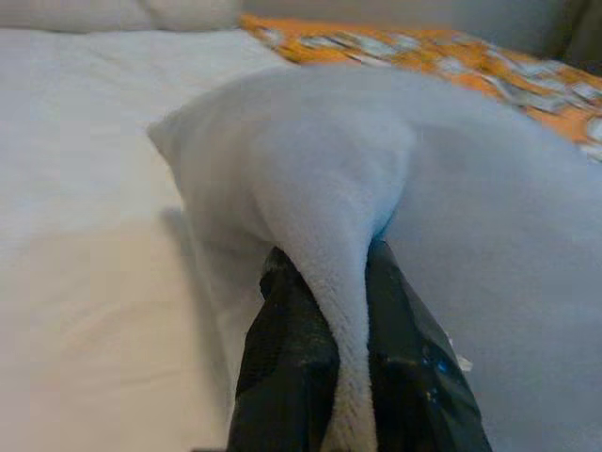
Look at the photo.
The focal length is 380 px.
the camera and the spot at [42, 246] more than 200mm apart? Yes.
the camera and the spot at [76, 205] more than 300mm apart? Yes.
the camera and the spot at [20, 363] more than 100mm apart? Yes.
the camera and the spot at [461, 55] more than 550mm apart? Yes.
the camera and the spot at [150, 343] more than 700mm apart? No.
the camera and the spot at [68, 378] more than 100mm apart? Yes.
